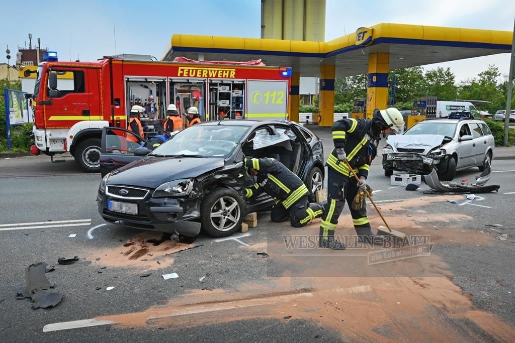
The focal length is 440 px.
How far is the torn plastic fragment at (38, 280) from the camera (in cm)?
428.1
